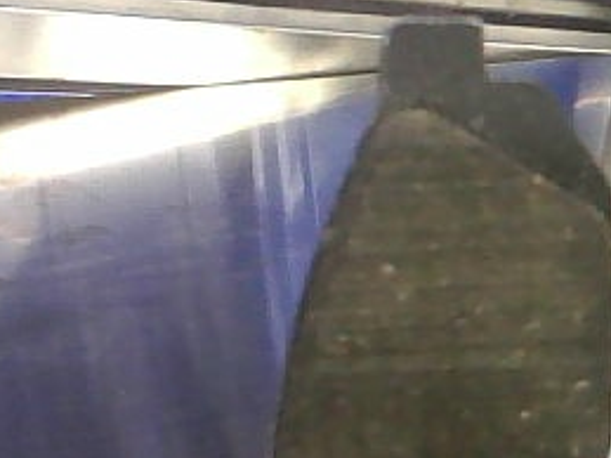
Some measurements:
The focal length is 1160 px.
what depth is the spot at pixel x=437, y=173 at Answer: Close to 4.1in.
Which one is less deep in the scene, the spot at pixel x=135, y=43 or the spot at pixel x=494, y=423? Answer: The spot at pixel x=494, y=423.
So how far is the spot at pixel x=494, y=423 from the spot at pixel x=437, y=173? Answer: 0.9in
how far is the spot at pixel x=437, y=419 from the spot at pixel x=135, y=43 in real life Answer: Just about 22.1in.
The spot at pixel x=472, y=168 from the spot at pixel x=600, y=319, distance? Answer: approx 0.7in
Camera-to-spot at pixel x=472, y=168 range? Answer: It's roughly 4.1in from the lens.
